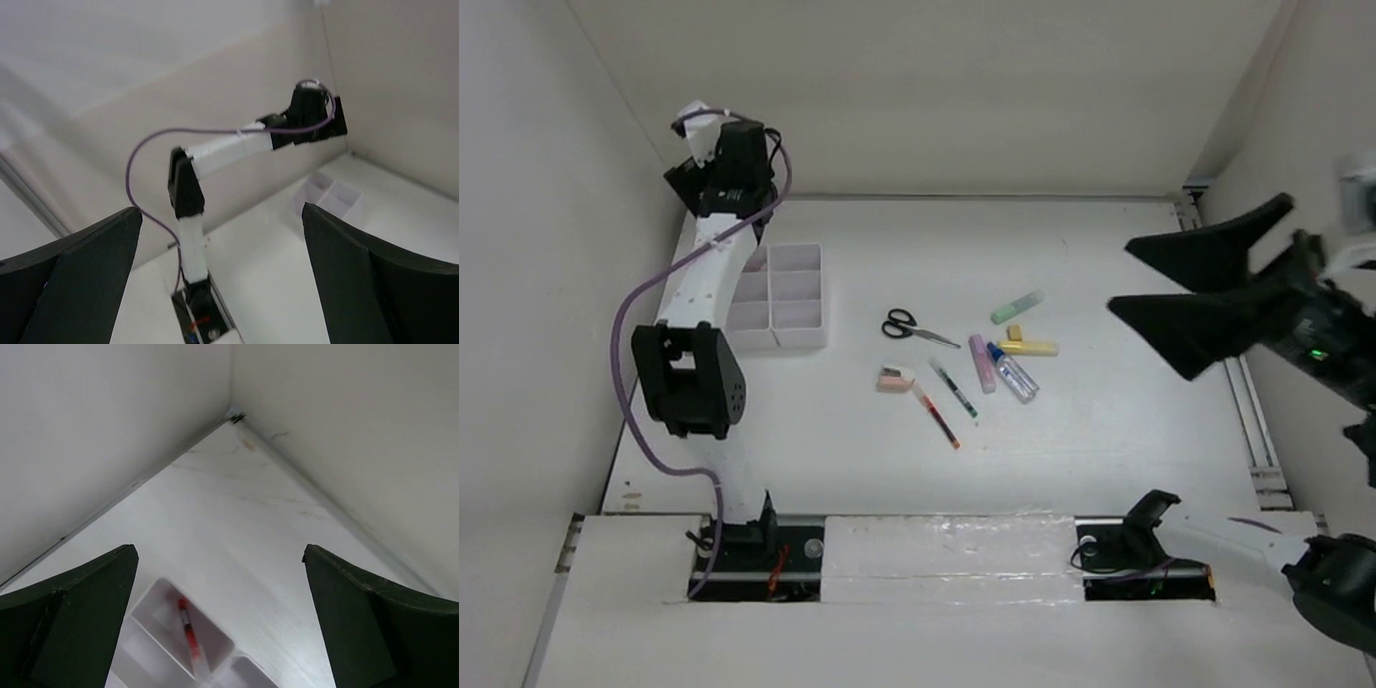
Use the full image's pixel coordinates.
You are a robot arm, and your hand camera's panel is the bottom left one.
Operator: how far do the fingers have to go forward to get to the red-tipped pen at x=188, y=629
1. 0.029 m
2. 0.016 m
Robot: 2.
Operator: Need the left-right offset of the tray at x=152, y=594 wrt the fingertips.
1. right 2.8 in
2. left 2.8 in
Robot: 2.
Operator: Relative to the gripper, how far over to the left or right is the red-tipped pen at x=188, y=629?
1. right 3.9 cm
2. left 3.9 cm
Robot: 2.
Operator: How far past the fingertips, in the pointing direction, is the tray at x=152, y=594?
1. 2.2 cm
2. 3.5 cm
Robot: 2.
